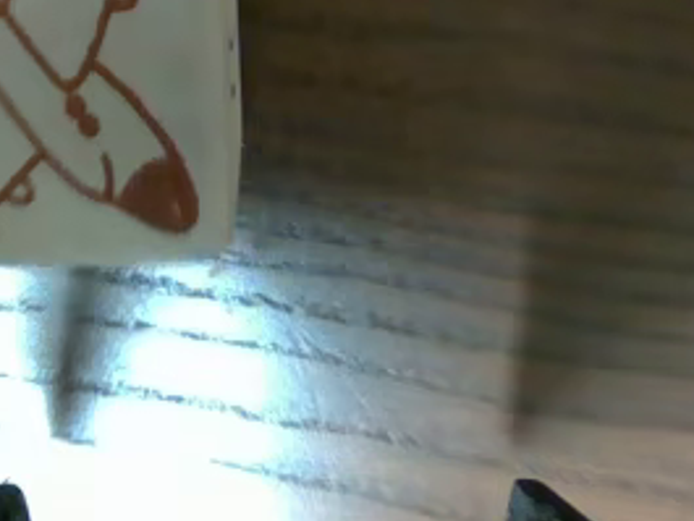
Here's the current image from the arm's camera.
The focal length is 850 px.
measured depth of the spot at (551, 517)	9 cm
the spot at (187, 477) to the spot at (32, 14) dist	7 cm
viewer distance to the spot at (517, 331)	10 cm
camera-to-spot at (106, 396) distance	10 cm
the spot at (614, 155) compared to the spot at (32, 14), nearer	the spot at (32, 14)
